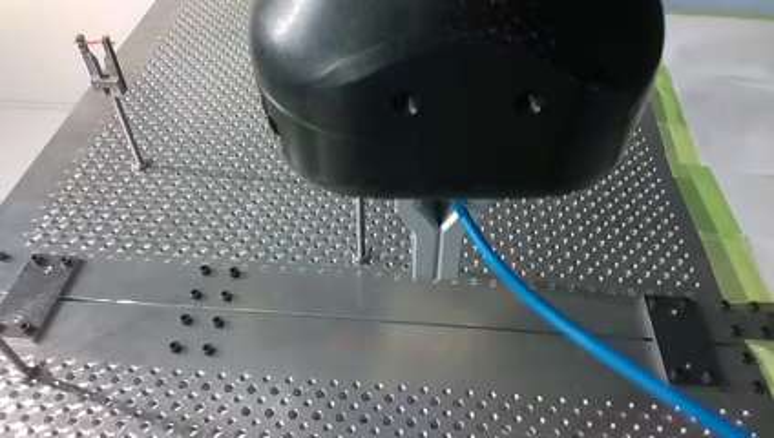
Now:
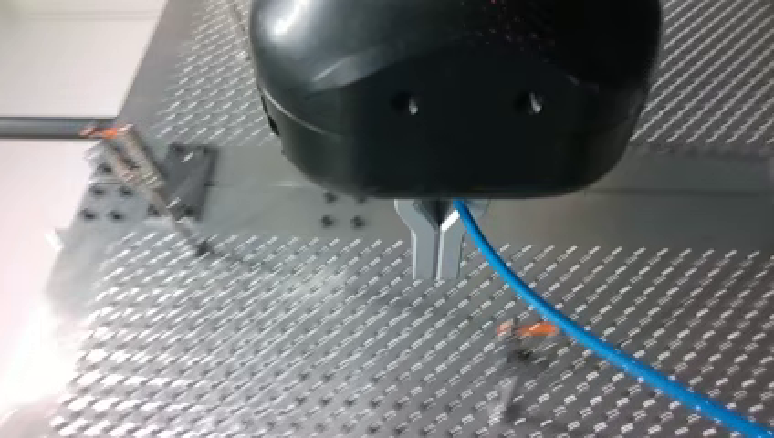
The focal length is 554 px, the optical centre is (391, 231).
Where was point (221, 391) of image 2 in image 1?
out of view
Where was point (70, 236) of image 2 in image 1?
out of view
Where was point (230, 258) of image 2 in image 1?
[65, 383]
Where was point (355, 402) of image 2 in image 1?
out of view
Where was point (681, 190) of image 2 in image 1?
[548, 332]
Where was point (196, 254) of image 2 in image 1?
[28, 377]
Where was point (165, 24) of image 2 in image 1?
[66, 130]
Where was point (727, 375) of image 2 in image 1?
out of view
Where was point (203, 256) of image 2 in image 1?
[35, 379]
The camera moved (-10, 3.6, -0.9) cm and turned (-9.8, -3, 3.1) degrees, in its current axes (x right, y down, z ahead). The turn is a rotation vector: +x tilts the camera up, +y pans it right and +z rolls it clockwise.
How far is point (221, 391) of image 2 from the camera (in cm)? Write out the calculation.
Match in image 1: out of view, so can't triangulate
Estimated depth ≈ 45.4 cm
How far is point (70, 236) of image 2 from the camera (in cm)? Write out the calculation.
Match in image 1: out of view, so can't triangulate
Estimated depth ≈ 54.7 cm
